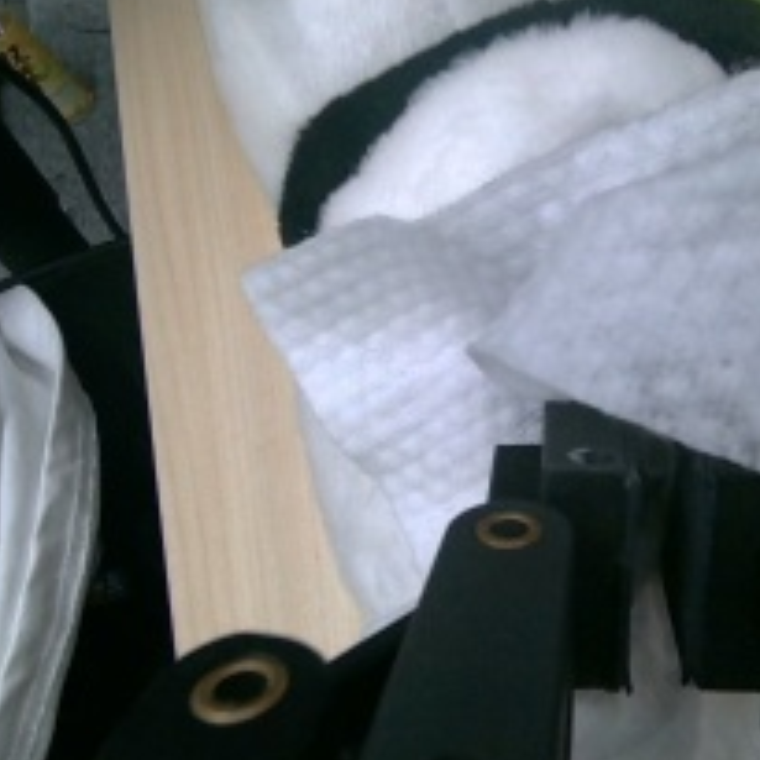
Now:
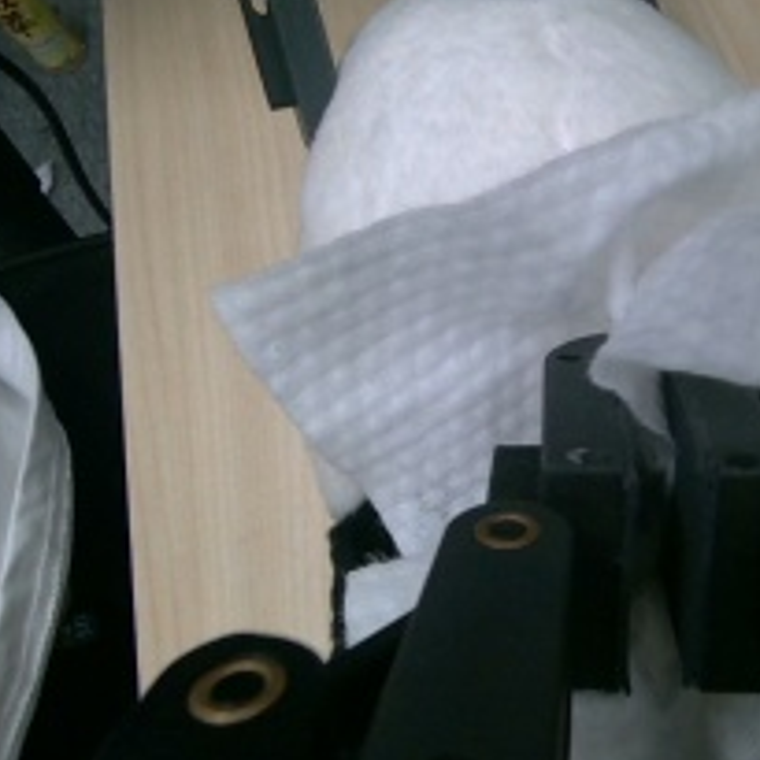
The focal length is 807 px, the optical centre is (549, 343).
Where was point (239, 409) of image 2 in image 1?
[250, 333]
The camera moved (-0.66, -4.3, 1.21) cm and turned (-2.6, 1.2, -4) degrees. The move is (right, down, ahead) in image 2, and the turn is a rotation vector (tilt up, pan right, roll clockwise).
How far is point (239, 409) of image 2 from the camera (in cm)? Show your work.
Match in image 1: (250, 333)
Lens distortion: small
With the camera's turn undone = (250, 333) rotated by (2.6, -1.2, 4) degrees = (233, 274)
Parallax in y = 274 - 409 = -135 px
Pixels from centre = 274 - 343 = -69 px
Depth = (focal length * move down - pixels from centre * move ahead) / parallax = (807 * (-4.3) - (-69) * 1.21) / (-135) = (-3470.1 - (-83.49)) / (-135) = -3386.61 / (-135) = 25.1 cm
